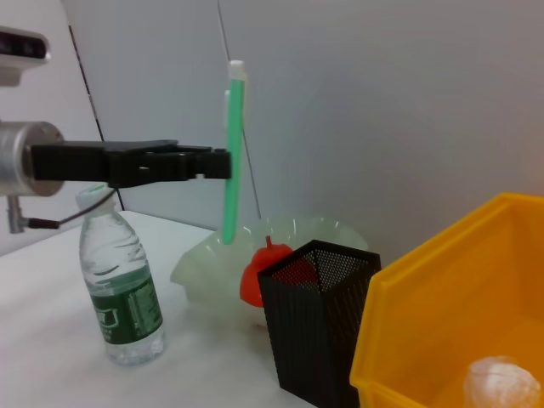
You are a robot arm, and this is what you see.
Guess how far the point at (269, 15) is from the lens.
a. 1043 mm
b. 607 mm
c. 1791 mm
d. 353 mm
b.
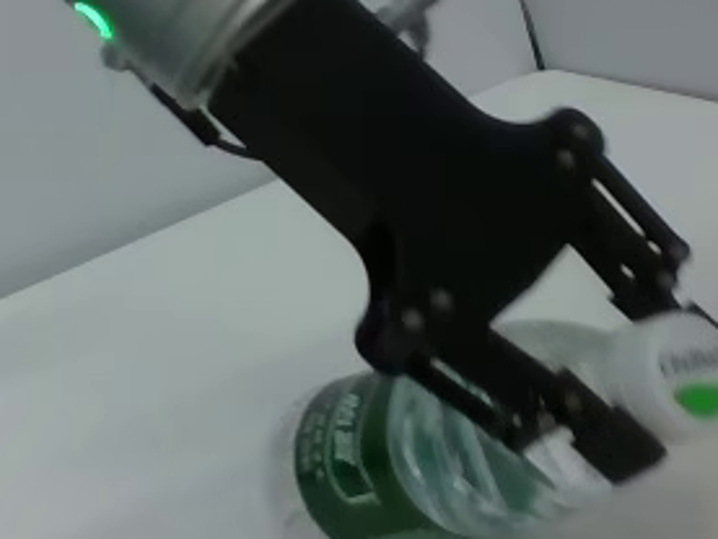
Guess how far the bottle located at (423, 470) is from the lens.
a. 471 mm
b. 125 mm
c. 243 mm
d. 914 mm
a.
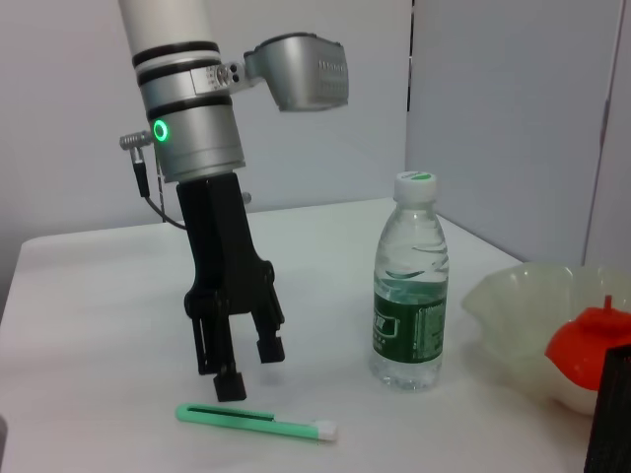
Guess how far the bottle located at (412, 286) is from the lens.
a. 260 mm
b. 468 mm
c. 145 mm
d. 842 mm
b.
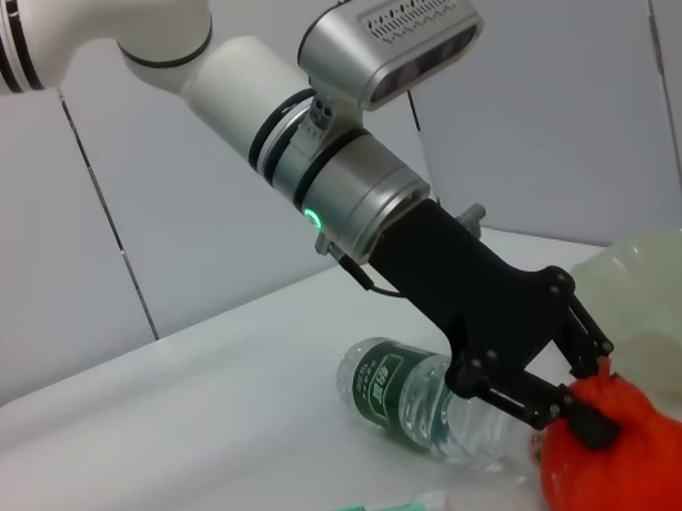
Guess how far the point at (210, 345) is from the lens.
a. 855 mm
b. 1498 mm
a.
